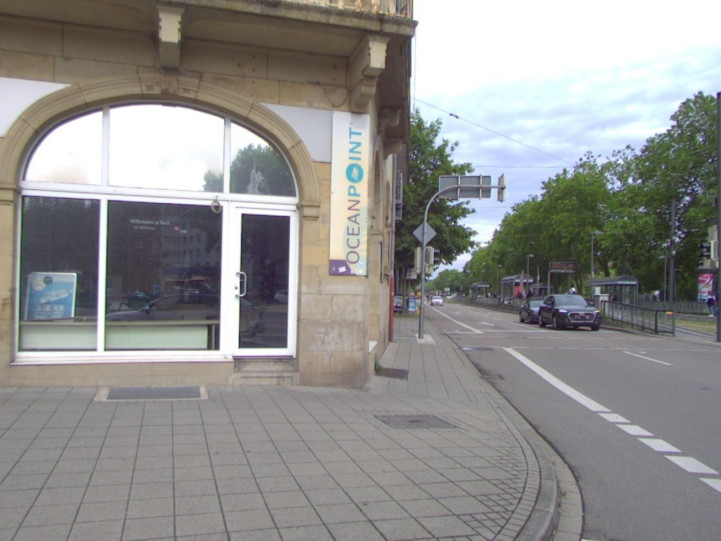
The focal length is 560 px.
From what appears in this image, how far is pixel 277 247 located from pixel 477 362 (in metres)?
7.09

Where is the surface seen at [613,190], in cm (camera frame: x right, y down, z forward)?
(3227, -993, 7644)

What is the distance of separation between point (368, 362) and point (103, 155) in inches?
187

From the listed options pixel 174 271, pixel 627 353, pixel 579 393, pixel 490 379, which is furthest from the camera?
pixel 627 353

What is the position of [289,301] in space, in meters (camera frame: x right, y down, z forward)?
(-1.01, 0.42, 7.86)

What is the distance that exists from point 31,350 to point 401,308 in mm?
36588

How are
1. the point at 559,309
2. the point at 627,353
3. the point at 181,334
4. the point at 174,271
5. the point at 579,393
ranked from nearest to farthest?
1. the point at 181,334
2. the point at 579,393
3. the point at 174,271
4. the point at 627,353
5. the point at 559,309

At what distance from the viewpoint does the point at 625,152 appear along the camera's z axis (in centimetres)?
7454

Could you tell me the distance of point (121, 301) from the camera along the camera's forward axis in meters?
10.0

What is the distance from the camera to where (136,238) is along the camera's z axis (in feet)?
39.5

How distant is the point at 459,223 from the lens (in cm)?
4001

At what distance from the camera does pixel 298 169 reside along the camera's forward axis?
25.4 feet

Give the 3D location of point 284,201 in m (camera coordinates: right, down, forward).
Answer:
(-1.08, -0.93, 7.87)

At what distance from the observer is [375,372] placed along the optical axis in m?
9.96

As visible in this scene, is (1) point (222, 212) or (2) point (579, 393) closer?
(1) point (222, 212)

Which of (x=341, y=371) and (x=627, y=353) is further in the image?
(x=627, y=353)

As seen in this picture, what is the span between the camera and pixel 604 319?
29.3 m

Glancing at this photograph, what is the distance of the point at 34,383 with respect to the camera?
651 centimetres

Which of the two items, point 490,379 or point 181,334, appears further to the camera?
point 490,379

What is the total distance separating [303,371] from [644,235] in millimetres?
61351

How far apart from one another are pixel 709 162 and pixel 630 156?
1530 cm

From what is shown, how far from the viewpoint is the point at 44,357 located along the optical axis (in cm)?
676

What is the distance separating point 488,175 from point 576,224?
58381 millimetres
